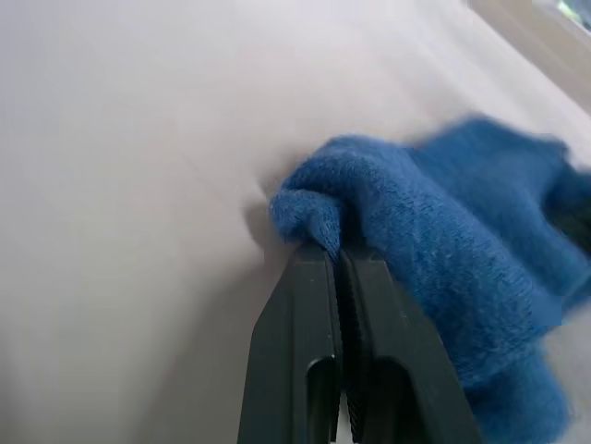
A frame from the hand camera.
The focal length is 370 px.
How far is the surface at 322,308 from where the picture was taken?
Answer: 6.5 centimeters.
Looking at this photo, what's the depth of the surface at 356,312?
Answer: 6.6 centimeters.
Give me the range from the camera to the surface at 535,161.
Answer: 14.9 centimeters.
